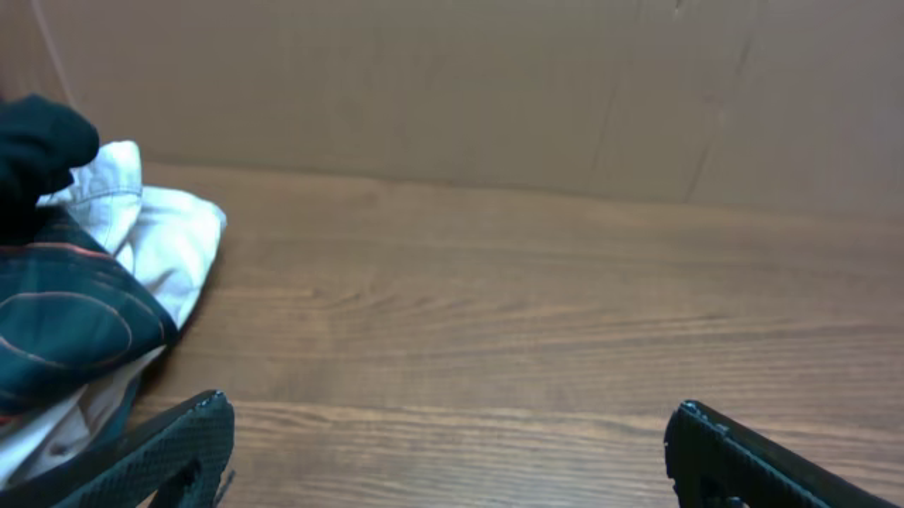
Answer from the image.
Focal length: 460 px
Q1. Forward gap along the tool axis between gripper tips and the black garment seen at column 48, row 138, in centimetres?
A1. 16.4 centimetres

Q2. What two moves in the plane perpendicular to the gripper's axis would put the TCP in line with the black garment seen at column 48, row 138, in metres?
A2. Left: 0.207 metres; up: 0.023 metres

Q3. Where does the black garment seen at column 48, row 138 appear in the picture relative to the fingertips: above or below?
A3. Above

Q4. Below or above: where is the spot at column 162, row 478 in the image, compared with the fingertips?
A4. Below

